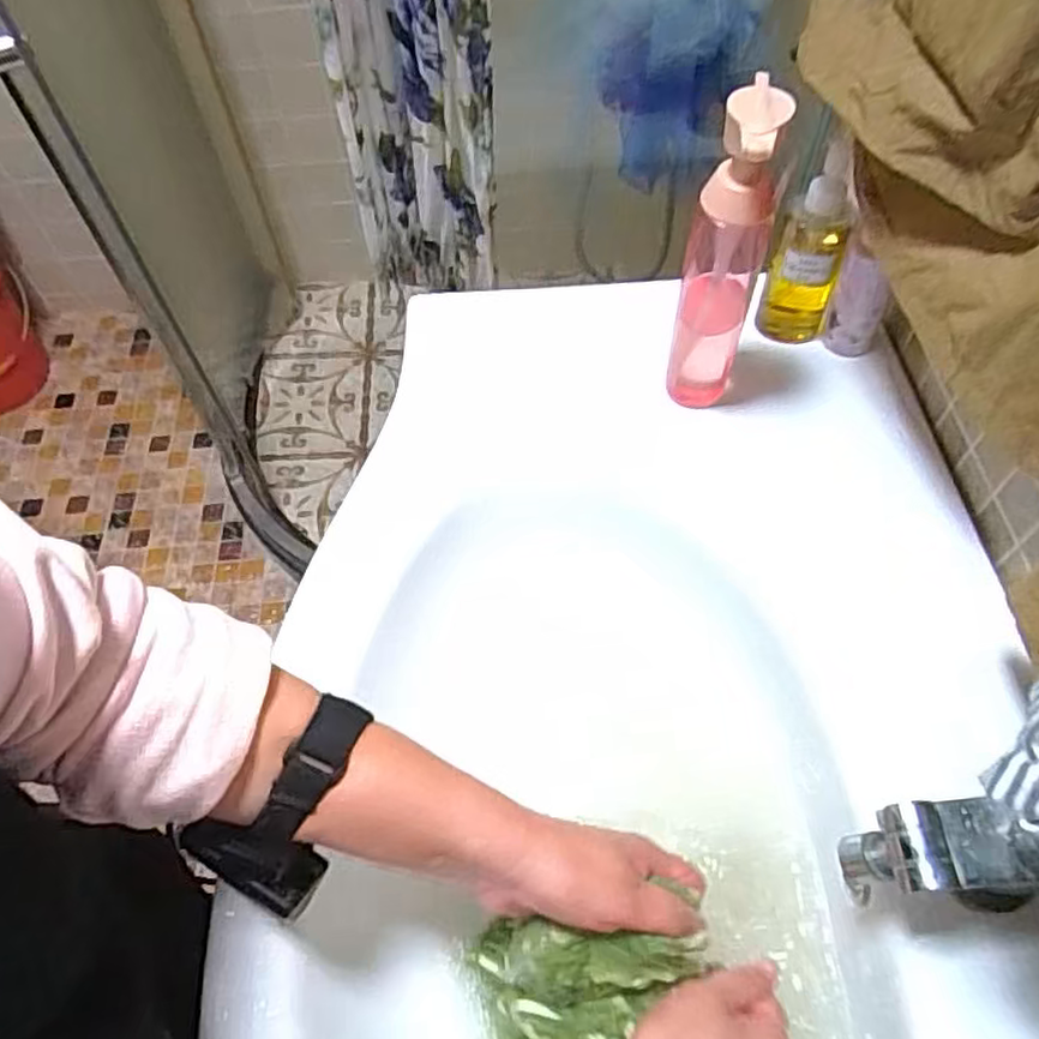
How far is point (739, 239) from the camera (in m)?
0.505
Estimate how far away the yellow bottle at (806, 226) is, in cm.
60.5
